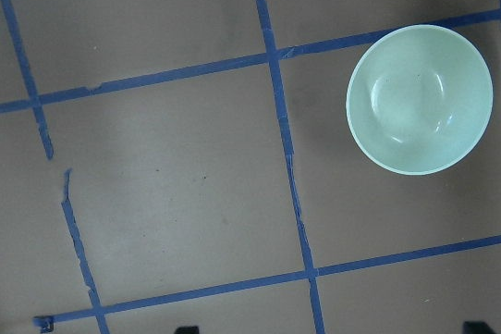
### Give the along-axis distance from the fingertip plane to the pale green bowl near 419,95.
I'd say 0.297 m.

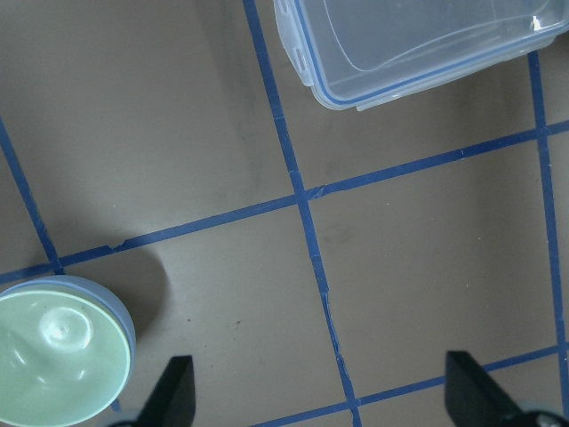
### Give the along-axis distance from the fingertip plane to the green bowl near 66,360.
I'd say 0.237 m.

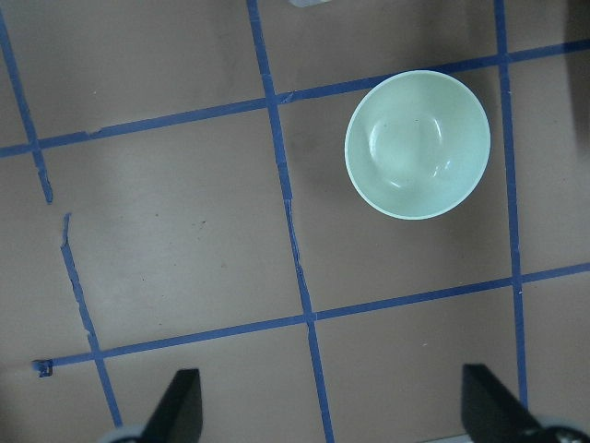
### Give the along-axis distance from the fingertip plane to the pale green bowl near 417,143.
I'd say 0.299 m.

